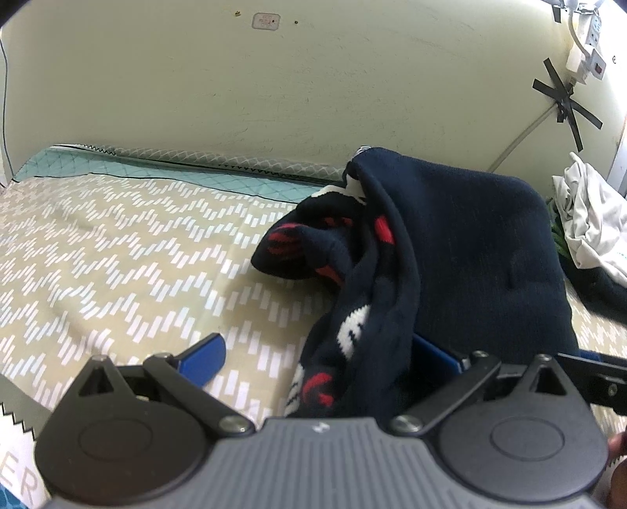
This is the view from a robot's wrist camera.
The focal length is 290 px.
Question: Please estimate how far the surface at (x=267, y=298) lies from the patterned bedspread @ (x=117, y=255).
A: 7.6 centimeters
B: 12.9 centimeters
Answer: B

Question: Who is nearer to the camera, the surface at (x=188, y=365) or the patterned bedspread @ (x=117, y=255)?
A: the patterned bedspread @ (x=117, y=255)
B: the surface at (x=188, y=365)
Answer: B

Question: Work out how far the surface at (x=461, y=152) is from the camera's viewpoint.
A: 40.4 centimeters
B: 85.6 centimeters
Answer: A

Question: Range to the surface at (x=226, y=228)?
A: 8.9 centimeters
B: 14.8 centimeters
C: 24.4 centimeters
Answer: C

